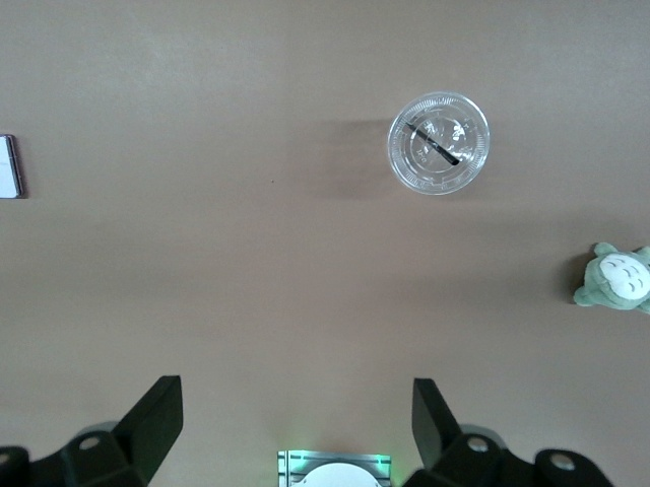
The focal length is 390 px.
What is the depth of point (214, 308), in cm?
60.3
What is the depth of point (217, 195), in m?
0.549
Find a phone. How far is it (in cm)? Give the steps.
Pixel: (9, 166)
Edges: (12, 136), (12, 198)
Size in pixels = 198 - 136 = 62 px
Physical size: about 8.5 cm
Distance = focal length * physical size / size in pixels = 390 * 8.5 / 62 = 53.5 cm
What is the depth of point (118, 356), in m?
0.637
